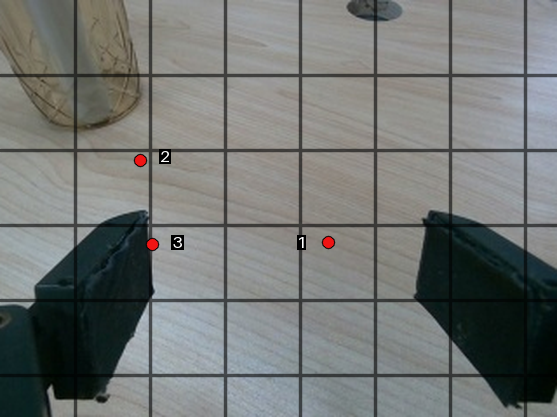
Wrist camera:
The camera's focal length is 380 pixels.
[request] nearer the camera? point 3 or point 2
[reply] Point 3.
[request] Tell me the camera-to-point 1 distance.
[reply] Approx. 191 mm.
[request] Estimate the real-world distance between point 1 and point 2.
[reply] Approx. 119 mm.
